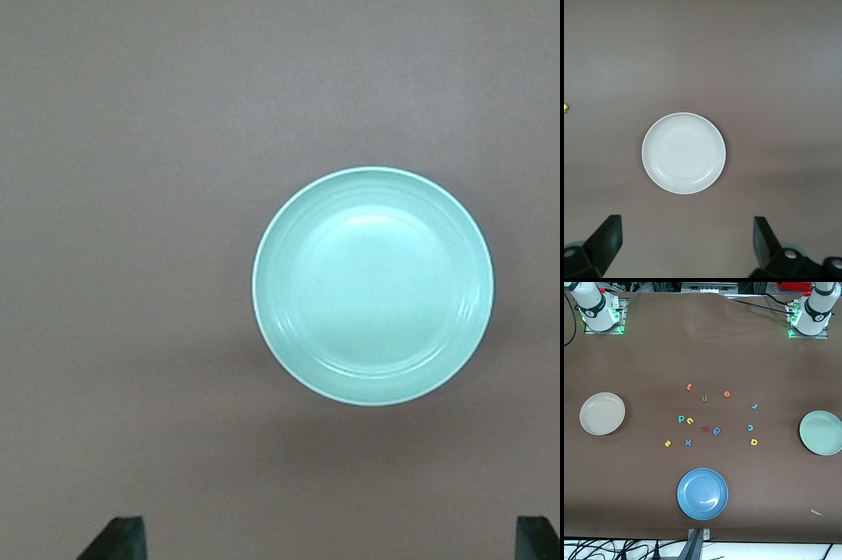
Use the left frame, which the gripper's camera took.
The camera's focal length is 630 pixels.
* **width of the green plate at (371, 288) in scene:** 7.8 inches
